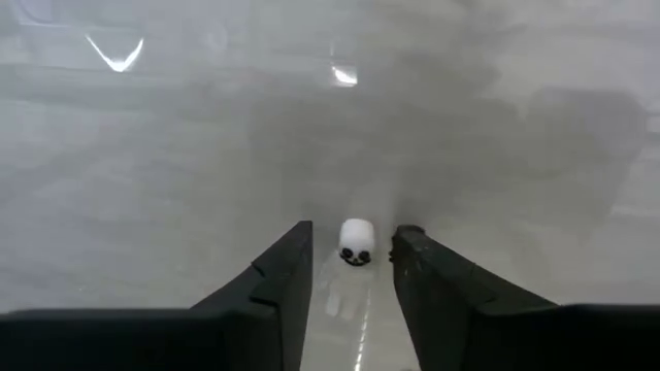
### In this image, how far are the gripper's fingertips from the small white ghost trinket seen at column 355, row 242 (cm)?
0.6 centimetres

